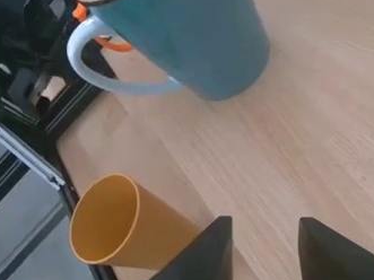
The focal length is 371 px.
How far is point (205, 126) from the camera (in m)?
0.290
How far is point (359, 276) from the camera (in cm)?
7.1
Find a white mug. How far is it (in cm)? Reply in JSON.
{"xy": [179, 25], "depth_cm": 22.0}
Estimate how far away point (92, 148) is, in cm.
59.9
